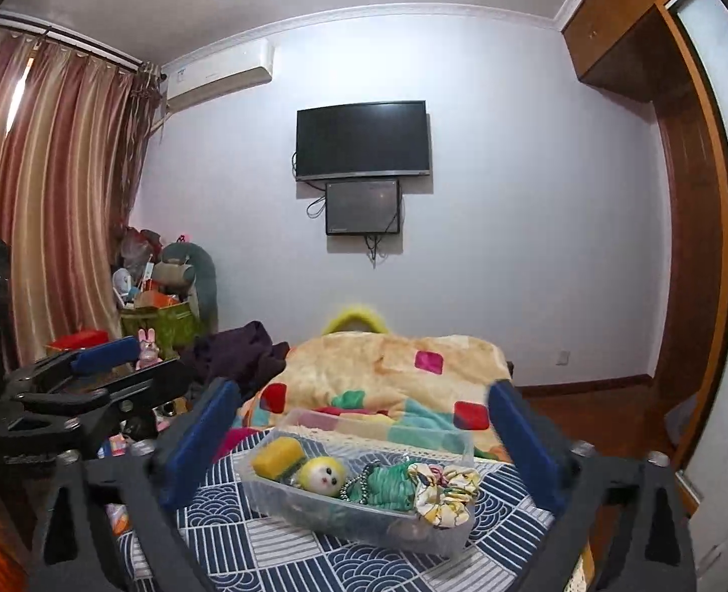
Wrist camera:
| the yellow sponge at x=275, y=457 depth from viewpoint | 31 centimetres. |
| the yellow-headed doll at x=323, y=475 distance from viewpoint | 28 centimetres. |
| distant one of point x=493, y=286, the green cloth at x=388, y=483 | Point x=493, y=286. |
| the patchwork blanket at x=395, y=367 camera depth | 86 centimetres. |
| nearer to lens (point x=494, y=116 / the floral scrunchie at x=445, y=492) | The floral scrunchie at x=445, y=492. |
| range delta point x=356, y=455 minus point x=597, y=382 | -116 centimetres. |
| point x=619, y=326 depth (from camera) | 151 centimetres. |
